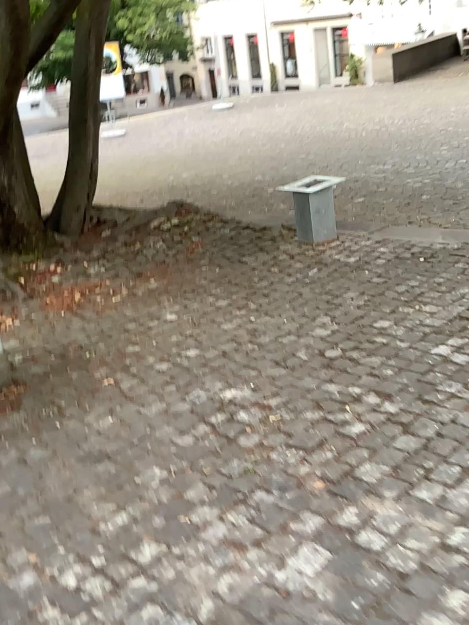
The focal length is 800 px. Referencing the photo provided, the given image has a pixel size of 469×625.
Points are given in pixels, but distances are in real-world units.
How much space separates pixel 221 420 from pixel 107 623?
1.11m

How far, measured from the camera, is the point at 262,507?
8.41ft

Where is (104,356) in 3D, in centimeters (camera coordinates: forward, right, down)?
(397, -64, 22)

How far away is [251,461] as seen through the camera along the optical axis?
283 centimetres

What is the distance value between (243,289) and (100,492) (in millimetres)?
2108

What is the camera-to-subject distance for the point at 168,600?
2213 mm

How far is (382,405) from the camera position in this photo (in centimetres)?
309

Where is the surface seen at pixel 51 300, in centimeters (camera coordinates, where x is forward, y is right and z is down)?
(494, -112, -8)

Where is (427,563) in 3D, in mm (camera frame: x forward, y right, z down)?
(2204, 522, 675)

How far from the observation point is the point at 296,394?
3.30 metres

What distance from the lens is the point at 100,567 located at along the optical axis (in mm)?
2389

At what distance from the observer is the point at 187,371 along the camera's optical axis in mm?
3671

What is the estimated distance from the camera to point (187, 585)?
2.26 meters

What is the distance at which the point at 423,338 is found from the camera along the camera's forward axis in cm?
366
